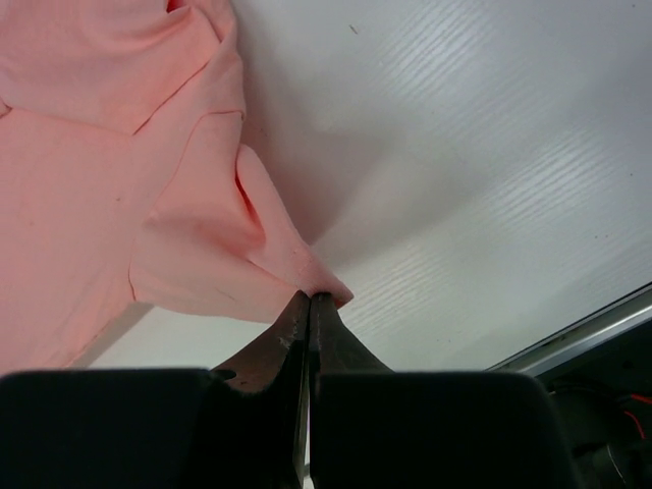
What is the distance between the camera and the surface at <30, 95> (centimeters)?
31

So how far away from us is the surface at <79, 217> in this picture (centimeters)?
35

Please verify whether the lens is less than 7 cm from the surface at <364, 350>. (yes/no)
No

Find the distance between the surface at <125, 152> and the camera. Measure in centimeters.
31

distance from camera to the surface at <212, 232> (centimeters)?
26

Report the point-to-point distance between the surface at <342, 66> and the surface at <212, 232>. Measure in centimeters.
14

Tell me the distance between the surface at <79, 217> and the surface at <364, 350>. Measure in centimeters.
34

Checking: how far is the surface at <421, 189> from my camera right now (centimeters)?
27

